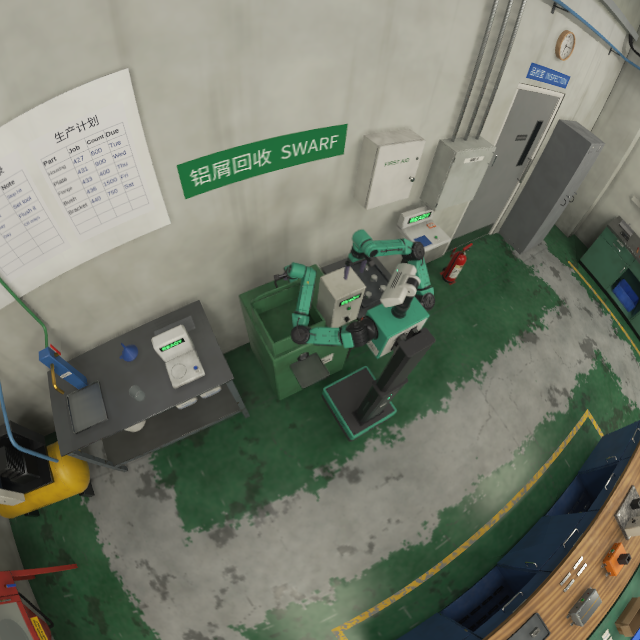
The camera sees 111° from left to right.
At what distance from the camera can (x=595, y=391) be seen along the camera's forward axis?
108.25 inches

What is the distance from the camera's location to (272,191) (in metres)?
1.671

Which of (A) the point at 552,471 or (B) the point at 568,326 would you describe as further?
(B) the point at 568,326

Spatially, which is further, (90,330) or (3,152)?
(90,330)

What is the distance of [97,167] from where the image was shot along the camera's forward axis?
101.8 cm

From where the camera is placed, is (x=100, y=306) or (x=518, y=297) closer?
(x=100, y=306)

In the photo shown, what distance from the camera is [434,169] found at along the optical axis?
2.126m

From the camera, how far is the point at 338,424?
2.461 meters

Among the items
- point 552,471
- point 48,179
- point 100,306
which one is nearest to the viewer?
point 48,179

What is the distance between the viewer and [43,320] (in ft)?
4.566

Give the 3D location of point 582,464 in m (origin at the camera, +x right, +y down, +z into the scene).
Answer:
(2.611, 1.437, 2.325)

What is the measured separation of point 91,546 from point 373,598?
2229 mm

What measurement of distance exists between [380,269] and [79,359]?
7.215ft

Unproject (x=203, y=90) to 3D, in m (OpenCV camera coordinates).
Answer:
(-0.462, -0.911, 1.032)

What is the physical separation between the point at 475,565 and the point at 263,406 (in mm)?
2197

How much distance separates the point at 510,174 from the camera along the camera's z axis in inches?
113.53

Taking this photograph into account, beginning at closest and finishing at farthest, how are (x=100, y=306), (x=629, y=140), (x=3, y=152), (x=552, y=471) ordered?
(x=3, y=152) → (x=100, y=306) → (x=552, y=471) → (x=629, y=140)

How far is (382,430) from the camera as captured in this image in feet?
8.192

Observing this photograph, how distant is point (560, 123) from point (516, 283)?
77.23 inches

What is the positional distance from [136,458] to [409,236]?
2617 millimetres

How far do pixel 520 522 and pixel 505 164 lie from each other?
3332 millimetres

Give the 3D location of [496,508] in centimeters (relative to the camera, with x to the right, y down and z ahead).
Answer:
(146.6, 156.5, 215.6)

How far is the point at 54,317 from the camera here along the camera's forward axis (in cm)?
143.1
